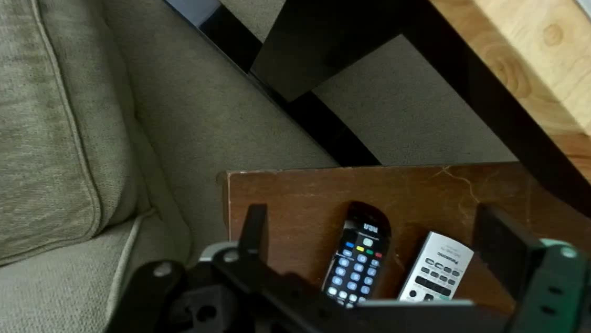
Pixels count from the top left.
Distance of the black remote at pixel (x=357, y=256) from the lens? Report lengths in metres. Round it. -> roughly 0.34 metres
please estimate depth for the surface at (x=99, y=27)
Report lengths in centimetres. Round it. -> roughly 53 centimetres
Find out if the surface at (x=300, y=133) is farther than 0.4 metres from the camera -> yes
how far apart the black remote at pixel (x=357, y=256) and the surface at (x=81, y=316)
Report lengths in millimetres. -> roughly 242 millimetres
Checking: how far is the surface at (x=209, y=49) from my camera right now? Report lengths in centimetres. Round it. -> roughly 92 centimetres
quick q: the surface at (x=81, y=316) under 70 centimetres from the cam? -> yes
